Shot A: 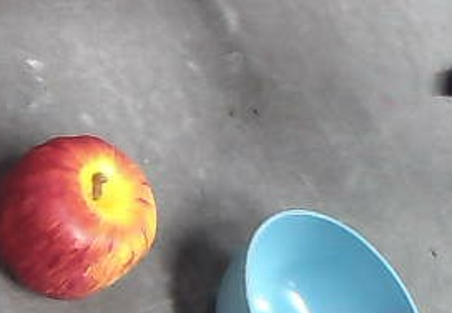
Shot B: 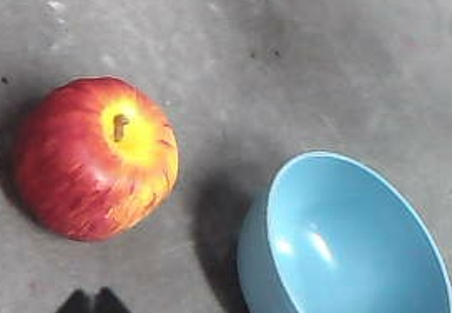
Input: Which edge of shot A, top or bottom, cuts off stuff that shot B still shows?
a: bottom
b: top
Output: a
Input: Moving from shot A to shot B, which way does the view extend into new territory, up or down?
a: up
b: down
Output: b
